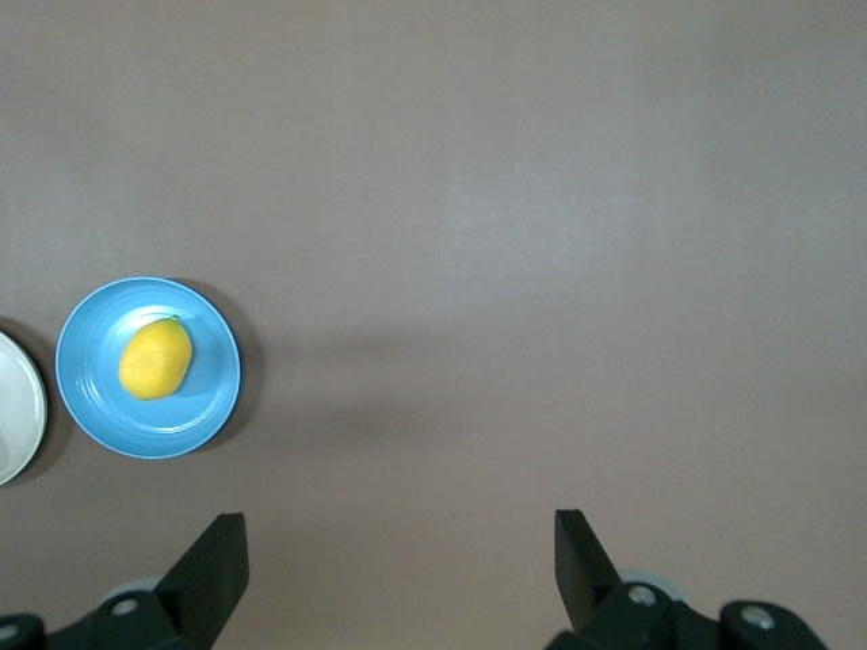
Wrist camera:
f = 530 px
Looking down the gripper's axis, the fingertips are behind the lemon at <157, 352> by 0.359m.
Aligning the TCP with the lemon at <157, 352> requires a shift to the left.
